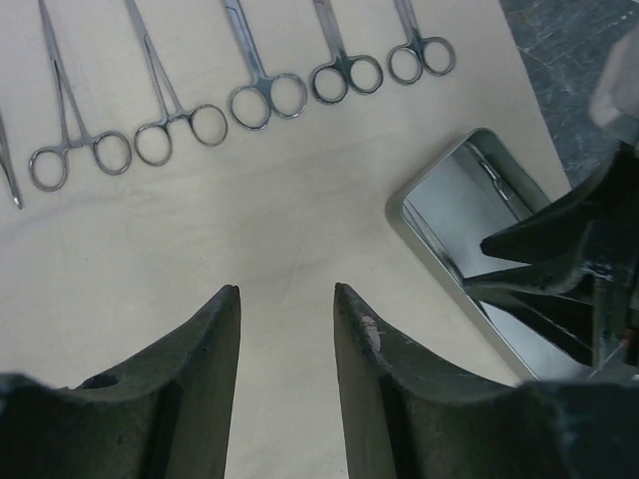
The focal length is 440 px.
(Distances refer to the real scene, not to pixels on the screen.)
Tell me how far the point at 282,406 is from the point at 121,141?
0.668 feet

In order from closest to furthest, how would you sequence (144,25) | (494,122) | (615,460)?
(615,460) < (144,25) < (494,122)

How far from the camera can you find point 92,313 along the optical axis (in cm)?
27.1

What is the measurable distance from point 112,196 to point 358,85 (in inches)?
7.22

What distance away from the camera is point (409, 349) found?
92 millimetres

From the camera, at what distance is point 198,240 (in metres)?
0.286

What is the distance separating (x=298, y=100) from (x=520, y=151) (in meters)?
0.168

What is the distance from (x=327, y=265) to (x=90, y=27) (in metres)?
0.222

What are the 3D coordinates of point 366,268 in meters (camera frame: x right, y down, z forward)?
(0.031, 0.020, 0.307)

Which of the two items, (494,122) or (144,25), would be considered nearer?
(144,25)

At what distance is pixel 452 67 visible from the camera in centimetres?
32.5

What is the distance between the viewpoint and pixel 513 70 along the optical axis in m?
0.335

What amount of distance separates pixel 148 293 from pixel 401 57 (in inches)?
9.41

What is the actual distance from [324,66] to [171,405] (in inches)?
11.30

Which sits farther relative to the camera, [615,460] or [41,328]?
[41,328]

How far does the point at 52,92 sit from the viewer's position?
0.273 m

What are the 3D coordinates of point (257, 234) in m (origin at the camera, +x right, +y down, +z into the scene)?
(-0.042, -0.003, 0.294)

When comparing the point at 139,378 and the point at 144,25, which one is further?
the point at 144,25

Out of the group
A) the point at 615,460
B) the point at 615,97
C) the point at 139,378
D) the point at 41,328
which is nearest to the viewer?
the point at 615,460

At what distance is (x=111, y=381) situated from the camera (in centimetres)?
7.1

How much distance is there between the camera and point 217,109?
0.290 meters

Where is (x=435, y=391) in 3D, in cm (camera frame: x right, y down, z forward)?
(1.7, 2.3, 6.7)

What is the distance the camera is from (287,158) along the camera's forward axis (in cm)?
30.0
